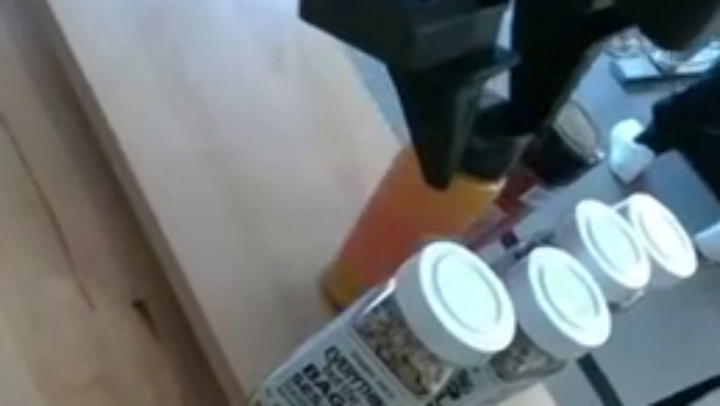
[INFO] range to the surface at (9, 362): 36.3 cm
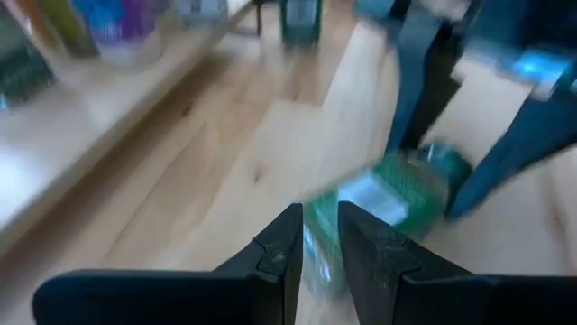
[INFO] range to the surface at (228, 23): 28.4 cm
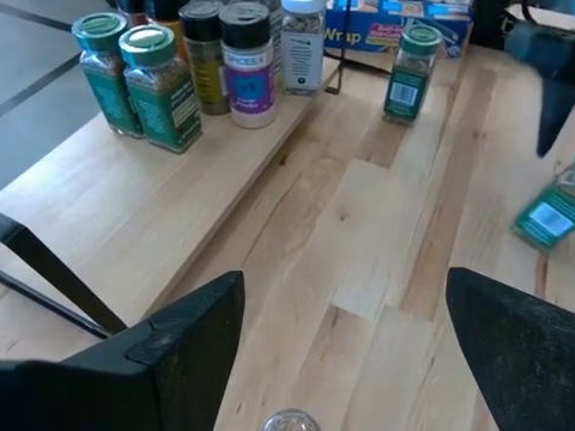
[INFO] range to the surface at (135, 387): 5.4 cm
